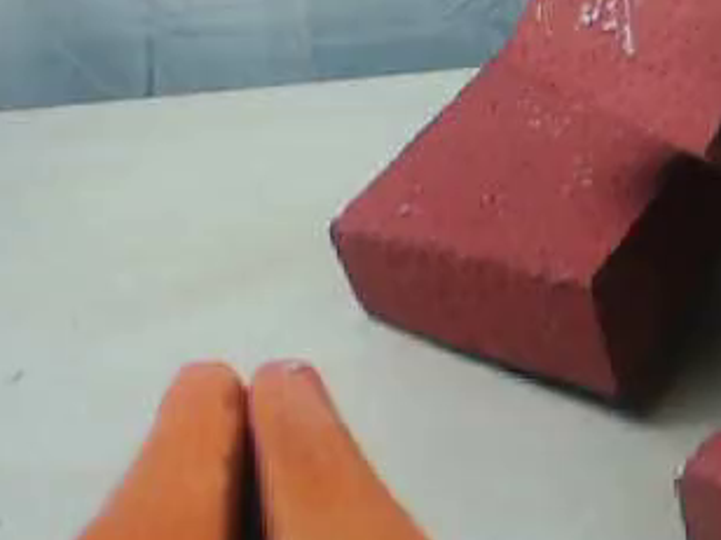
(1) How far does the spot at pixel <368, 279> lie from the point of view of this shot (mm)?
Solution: 468 millimetres.
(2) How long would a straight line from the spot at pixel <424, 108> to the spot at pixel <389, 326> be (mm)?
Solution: 207 millimetres.
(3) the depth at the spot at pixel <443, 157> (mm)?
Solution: 474 millimetres.
